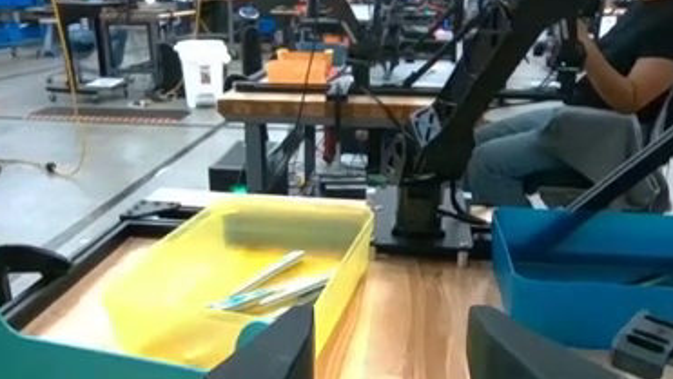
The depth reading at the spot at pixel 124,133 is 458.2 centimetres.
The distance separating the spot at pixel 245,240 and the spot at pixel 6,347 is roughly 34.9 centimetres.
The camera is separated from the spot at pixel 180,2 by 518.5 centimetres.
